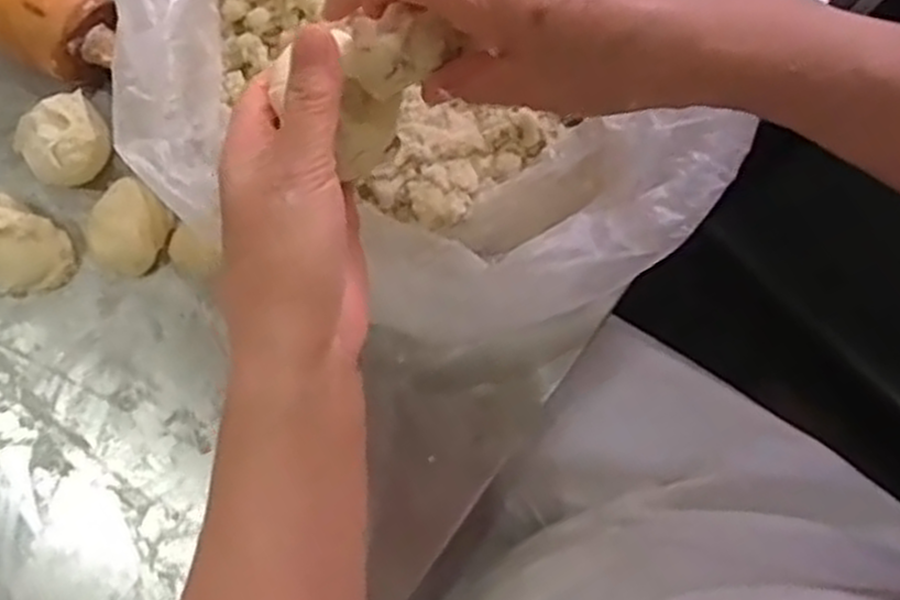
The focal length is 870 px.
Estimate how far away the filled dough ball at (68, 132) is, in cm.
47.2
